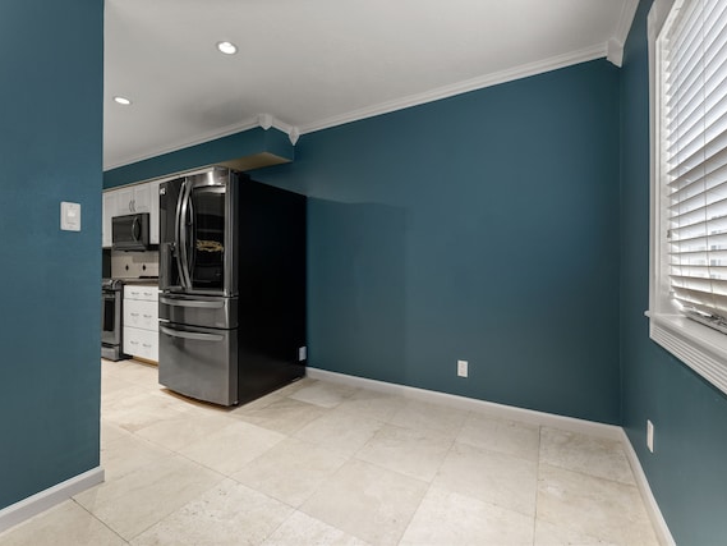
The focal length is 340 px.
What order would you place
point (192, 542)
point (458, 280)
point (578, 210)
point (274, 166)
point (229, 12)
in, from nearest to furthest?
point (192, 542) < point (229, 12) < point (578, 210) < point (458, 280) < point (274, 166)

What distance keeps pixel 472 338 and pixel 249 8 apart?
2501 millimetres

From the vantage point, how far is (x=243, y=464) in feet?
6.14

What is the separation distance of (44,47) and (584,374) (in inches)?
132

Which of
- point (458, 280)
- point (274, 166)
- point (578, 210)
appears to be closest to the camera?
point (578, 210)

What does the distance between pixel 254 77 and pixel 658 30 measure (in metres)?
2.35

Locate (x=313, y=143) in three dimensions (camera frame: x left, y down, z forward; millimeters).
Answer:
(481, -1253, 3328)

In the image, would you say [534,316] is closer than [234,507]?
No

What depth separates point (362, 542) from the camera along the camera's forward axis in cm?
134

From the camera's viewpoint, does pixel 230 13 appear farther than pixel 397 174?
No

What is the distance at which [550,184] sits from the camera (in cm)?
230

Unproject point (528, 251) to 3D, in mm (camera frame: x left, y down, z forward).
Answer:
(-1141, -150, 2364)

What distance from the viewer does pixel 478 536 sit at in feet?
4.49

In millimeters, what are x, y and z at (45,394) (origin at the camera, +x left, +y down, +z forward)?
(1404, 536, 1517)

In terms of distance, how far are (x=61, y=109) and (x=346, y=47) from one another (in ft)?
5.17

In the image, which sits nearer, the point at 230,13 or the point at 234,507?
the point at 234,507

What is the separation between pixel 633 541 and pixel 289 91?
10.8ft

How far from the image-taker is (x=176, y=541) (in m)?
1.35

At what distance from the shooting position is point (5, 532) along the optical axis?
4.51ft

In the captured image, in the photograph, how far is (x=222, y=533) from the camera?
1384mm

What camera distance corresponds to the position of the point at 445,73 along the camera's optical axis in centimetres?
246

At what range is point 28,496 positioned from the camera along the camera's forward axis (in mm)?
1463

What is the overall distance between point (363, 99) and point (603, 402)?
2806 mm
